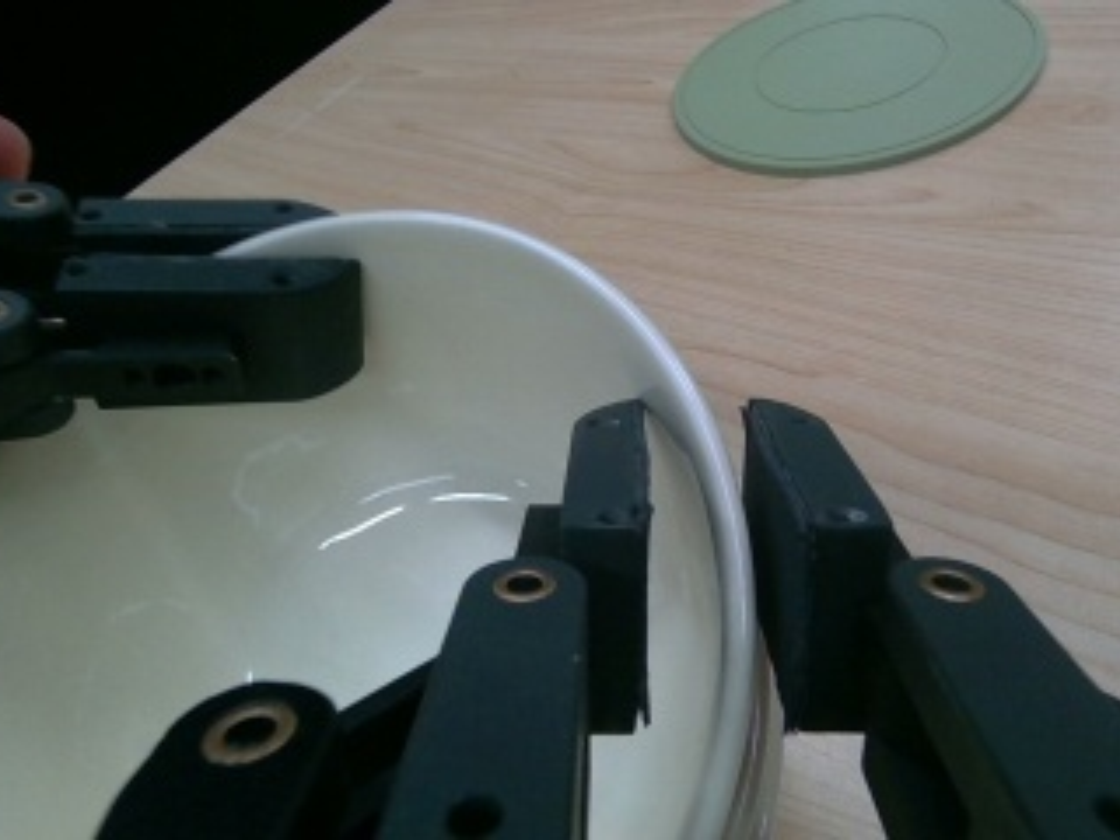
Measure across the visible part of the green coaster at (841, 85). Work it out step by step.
Real size ≈ 15.5 cm
Edge pixels: (677, 87), (1030, 87)
Apparent size = 1030 - 677 = 353 px
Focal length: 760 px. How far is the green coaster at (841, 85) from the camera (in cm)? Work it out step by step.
Distance from the camera = focal length × real size / apparent size = 760 × 15.5 / 353 = 33.4 cm
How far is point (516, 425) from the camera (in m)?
0.157
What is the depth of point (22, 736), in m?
0.127
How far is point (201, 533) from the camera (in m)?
0.161
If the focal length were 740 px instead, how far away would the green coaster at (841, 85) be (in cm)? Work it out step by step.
Distance from the camera = focal length × real size / apparent size = 740 × 15.5 / 353 = 32.5 cm
